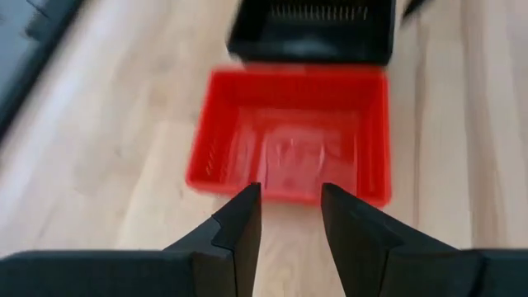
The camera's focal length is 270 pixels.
(1) Q: how far are the fingertips from the black basket at pixel x=327, y=31?
Solution: 284 millimeters
(2) What is the separation between the fingertips and the red basket at pixel x=292, y=132?
Solution: 175 millimeters
